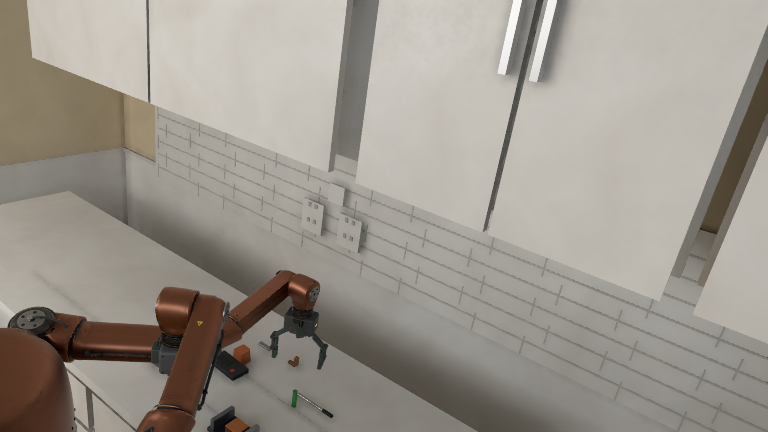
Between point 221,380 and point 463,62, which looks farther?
point 221,380

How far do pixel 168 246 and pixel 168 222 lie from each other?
17.0 cm

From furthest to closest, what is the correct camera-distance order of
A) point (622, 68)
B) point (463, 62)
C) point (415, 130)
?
1. point (415, 130)
2. point (463, 62)
3. point (622, 68)

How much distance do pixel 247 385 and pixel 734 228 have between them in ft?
4.909

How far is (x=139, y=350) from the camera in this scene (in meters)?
1.388

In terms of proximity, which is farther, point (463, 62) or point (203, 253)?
point (203, 253)

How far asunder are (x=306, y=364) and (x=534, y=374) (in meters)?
0.920

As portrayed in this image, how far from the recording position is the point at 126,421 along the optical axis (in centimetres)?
174.0

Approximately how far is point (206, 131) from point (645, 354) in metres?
2.386

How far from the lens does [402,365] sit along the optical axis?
8.674ft

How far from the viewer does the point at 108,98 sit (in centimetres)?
339.1

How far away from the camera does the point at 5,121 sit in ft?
9.750

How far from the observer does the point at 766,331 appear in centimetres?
115.8

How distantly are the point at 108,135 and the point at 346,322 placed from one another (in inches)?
77.58

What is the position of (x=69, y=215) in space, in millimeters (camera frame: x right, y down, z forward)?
(-1598, -3, 2825)

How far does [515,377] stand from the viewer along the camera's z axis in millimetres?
2296

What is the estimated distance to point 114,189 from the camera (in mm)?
3624

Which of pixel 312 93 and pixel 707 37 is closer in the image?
pixel 707 37

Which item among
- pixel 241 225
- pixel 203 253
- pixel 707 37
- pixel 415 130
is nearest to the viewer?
pixel 707 37

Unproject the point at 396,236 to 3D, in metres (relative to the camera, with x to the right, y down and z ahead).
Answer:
(0.055, 0.091, 2.464)

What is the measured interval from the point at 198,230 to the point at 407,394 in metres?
1.907

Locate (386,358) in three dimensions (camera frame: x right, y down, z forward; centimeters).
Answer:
(1.2, 69.0, 269.3)

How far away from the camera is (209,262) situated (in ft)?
10.993
